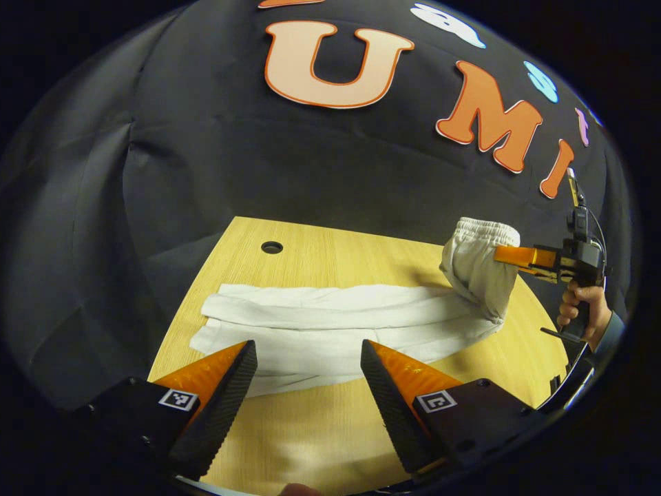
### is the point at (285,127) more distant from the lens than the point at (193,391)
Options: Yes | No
Yes

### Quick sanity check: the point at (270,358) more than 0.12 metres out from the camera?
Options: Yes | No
Yes

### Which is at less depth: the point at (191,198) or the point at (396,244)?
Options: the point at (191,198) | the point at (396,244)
the point at (191,198)

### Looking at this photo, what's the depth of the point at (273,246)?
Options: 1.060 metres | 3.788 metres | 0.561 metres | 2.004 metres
0.561 metres

